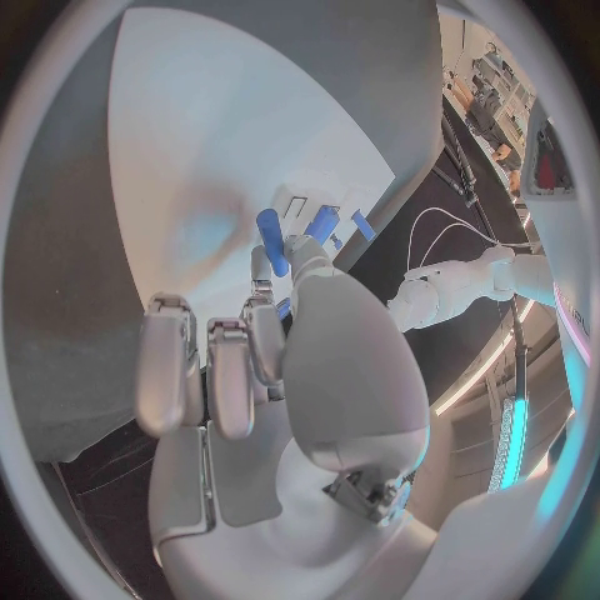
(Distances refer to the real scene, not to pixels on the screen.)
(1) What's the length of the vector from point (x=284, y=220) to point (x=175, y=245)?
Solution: 0.087 m
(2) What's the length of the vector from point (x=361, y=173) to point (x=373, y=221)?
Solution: 0.263 m
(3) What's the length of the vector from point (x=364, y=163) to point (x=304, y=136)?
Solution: 0.110 m
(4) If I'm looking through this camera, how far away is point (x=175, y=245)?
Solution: 0.093 m
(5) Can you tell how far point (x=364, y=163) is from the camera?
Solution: 0.166 m
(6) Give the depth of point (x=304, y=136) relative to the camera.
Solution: 0.097 m
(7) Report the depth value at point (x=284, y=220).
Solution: 0.138 m
